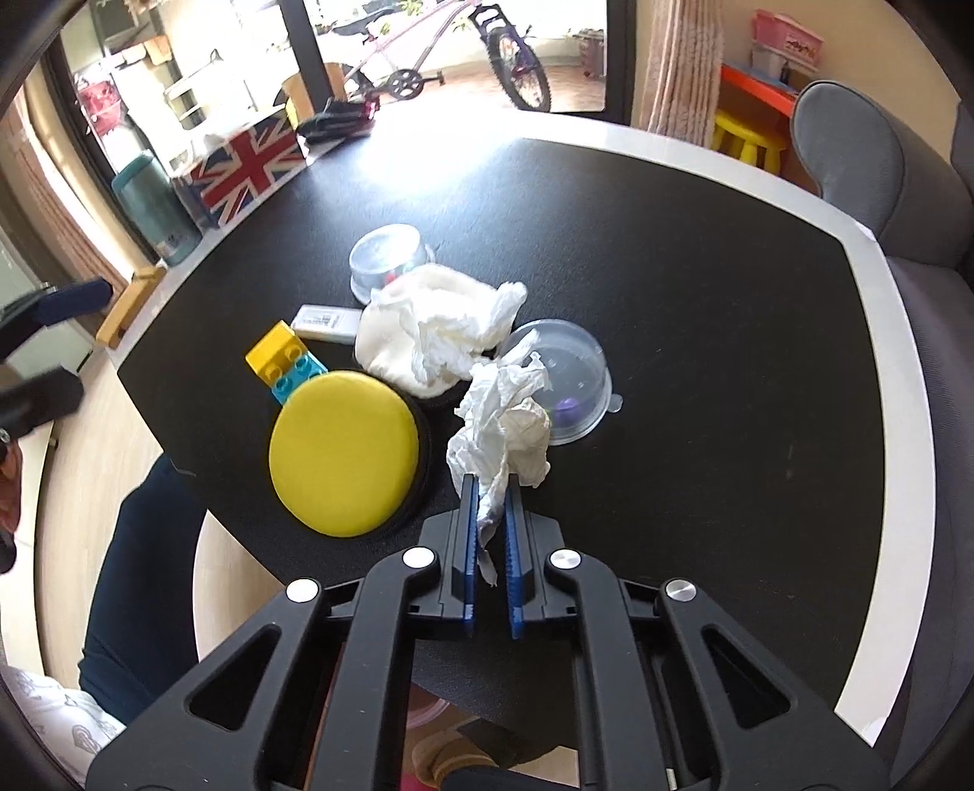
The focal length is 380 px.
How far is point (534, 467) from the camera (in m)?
0.134
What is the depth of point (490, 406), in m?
0.120
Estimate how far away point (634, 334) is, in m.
0.195
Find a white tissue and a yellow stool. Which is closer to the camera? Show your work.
White tissue: at (502, 437), depth ≈ 11.4 cm
Yellow stool: at (746, 141), depth ≈ 76.7 cm
Comparison: 11.4 < 76.7
Answer: white tissue
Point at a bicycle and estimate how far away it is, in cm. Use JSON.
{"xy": [532, 78], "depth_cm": 123.7}
